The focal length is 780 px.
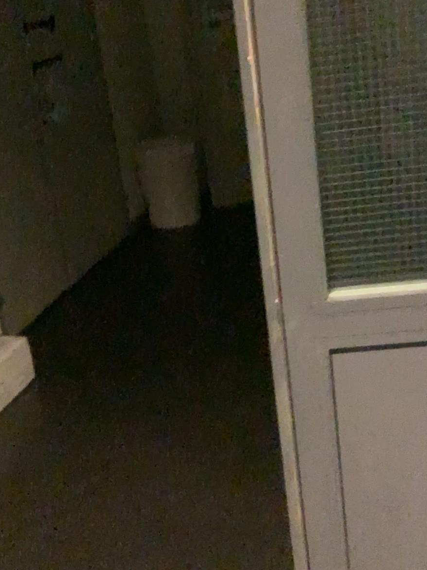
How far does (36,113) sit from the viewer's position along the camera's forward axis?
399cm

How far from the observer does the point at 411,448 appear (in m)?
1.25

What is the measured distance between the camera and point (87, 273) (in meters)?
4.51

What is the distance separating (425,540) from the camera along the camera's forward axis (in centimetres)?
132

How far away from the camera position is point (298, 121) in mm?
1063

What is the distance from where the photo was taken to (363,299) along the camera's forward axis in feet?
3.79

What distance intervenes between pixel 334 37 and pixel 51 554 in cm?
179

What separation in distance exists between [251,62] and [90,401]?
227cm

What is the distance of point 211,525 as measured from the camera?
7.66 feet

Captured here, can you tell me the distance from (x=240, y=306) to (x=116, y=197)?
1.50 meters

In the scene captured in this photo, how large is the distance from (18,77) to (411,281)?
10.2 ft

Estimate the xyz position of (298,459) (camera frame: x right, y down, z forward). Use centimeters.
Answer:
(14, 28, 129)

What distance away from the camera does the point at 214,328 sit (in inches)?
141

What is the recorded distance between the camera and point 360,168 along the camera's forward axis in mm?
1107

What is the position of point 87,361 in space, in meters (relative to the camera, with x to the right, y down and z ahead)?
(-0.55, 0.33, 3.43)

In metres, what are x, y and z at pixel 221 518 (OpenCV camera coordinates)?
(0.03, 0.69, 2.36)
